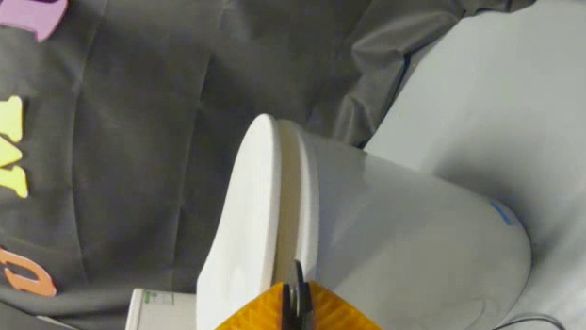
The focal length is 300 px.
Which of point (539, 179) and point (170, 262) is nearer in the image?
point (539, 179)

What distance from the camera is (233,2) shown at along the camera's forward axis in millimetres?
717

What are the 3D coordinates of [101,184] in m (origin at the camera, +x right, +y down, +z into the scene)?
(-0.635, 0.075, 0.859)

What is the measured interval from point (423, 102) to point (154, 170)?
811mm

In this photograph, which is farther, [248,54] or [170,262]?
[170,262]

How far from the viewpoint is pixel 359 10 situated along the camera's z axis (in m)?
0.77

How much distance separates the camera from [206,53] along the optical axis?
79.3 cm

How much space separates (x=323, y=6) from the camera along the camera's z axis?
75.3cm

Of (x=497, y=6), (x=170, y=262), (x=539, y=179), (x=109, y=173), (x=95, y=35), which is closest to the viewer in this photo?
(x=539, y=179)

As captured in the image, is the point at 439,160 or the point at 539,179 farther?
the point at 439,160

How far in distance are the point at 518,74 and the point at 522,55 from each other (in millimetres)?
43

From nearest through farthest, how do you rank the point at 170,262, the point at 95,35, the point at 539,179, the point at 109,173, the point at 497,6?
the point at 539,179 → the point at 497,6 → the point at 95,35 → the point at 109,173 → the point at 170,262

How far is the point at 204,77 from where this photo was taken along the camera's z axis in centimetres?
82.5

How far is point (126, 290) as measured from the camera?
3.431 ft

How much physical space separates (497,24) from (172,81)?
0.84 meters

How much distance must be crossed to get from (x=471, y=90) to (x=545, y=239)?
0.37 m

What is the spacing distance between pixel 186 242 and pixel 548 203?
107.5 cm

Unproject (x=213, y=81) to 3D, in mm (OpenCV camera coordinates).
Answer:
(-233, -278, 835)

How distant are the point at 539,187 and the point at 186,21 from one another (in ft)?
3.01

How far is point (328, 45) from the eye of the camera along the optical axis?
0.83m

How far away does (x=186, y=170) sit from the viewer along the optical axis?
92.4cm

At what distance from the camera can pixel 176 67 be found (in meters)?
0.79

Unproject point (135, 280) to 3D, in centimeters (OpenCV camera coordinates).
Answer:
(-65.0, 54.4, 103.8)
